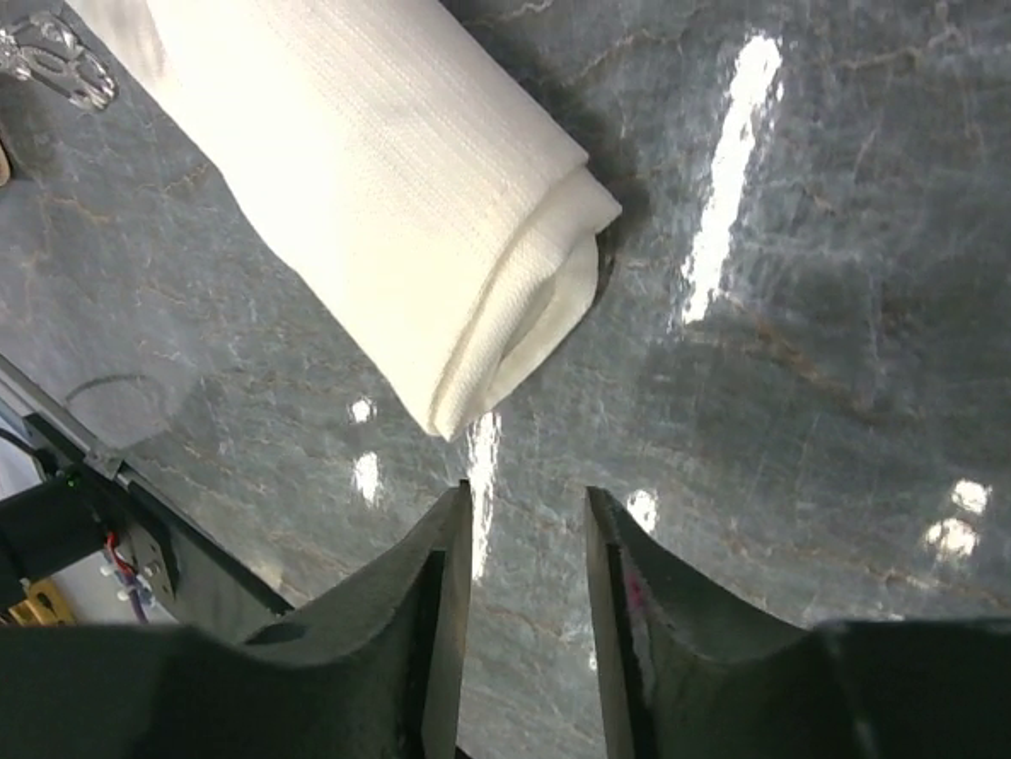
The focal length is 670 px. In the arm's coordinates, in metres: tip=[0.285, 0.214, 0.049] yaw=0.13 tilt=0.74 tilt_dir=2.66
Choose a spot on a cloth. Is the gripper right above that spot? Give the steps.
Cloth: at (375, 145)
Where the gripper would land: (617, 436)
Gap right in the picture ≈ -0.047 m
Gap up in the picture ≈ 0.072 m
Picture right, in the arm's axes = (cos(yaw), sin(yaw)) = (cos(0.13), sin(0.13)) = (0.992, 0.130)
Picture up, in the arm's axes = (-sin(yaw), cos(yaw)) = (-0.130, 0.992)
Move = gap right · picture right + gap up · picture up = -0.047 · (0.992, 0.130) + 0.072 · (-0.130, 0.992) = (-0.056, 0.065) m
Target = tip + move = (0.285, 0.214) + (-0.056, 0.065) = (0.229, 0.279) m
Length of the move = √((-0.056)² + 0.065²) = 0.086 m
Lined up (within 0.02 m)? 0.086 ≥ 0.02, so no
